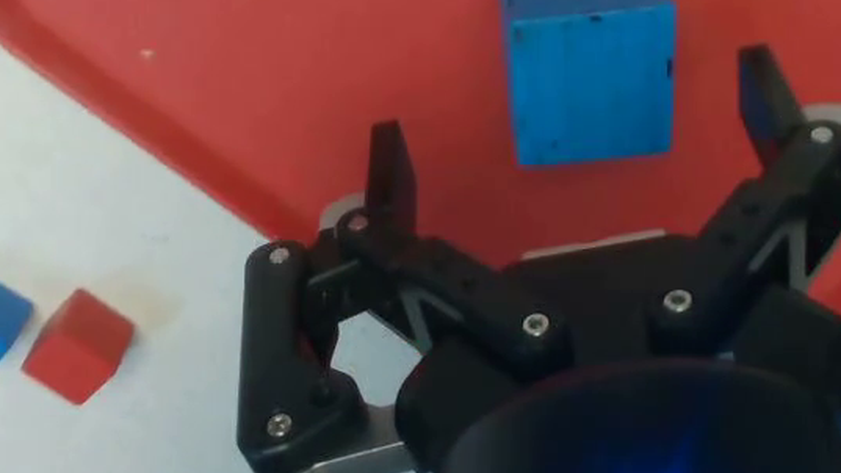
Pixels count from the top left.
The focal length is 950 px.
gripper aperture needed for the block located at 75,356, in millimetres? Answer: 33 millimetres
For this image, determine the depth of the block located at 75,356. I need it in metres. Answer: 0.372 metres
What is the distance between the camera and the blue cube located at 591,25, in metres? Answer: 0.277 metres
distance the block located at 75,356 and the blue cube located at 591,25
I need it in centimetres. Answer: 23.4 centimetres
